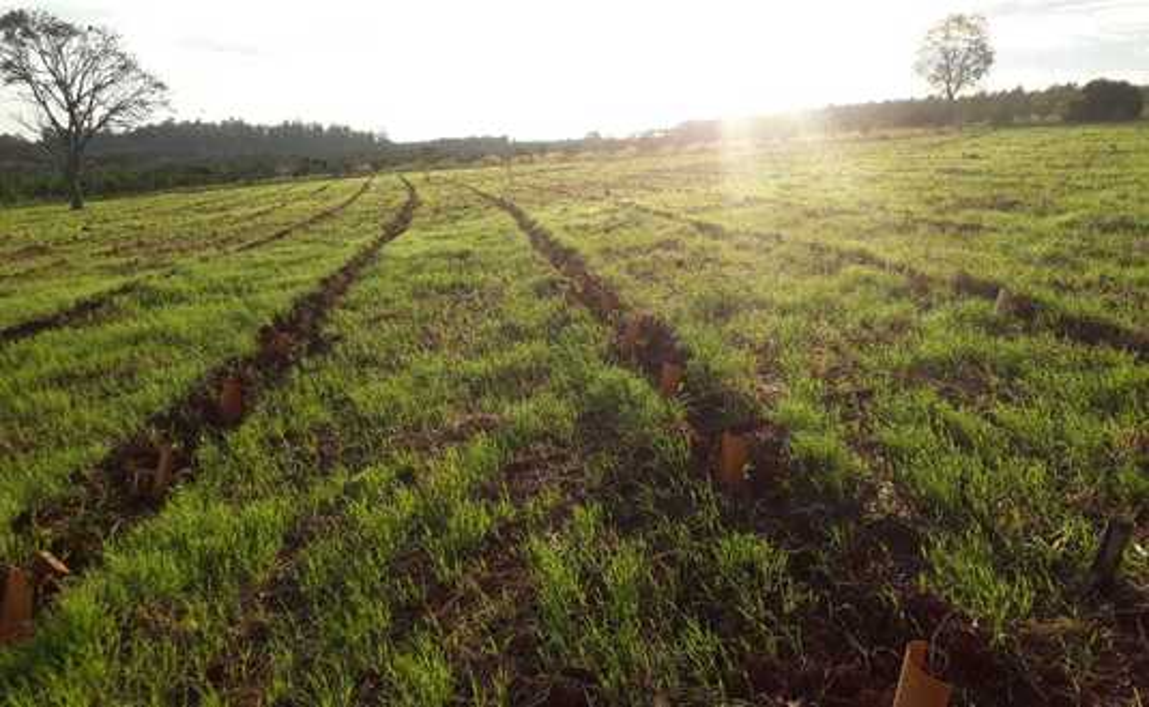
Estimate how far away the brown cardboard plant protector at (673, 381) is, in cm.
454.3
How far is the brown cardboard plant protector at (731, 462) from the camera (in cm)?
327.3
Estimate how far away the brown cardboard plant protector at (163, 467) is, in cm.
393.0
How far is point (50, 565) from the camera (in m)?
3.062
